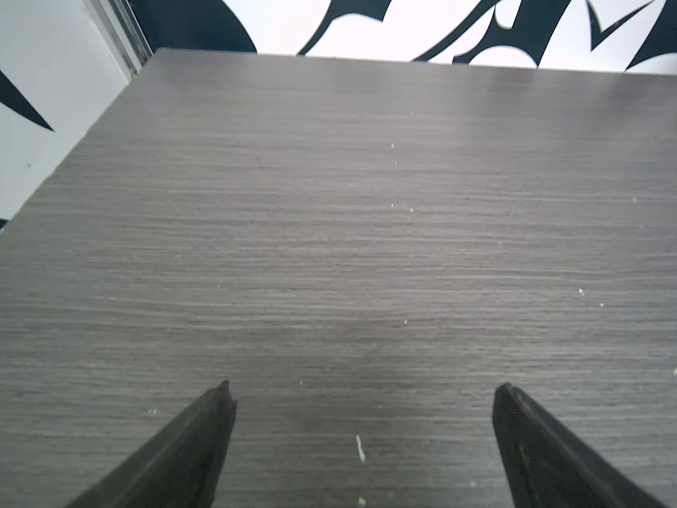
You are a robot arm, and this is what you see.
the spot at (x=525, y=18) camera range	32.5 cm
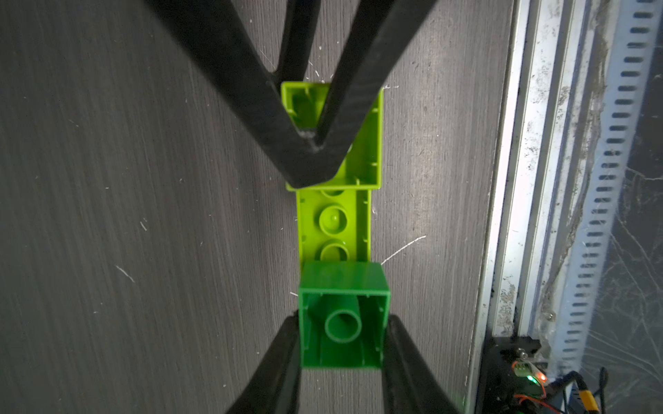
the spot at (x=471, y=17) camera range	20.0 cm
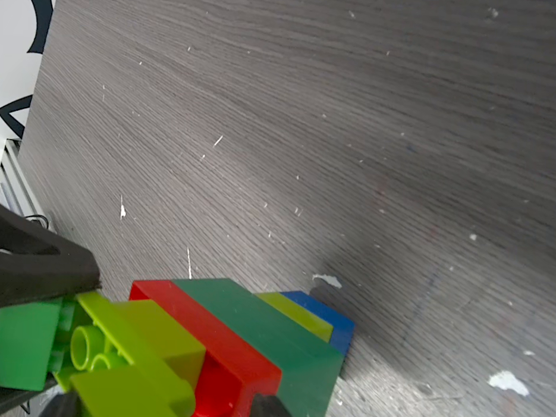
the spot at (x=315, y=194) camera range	22.6 cm
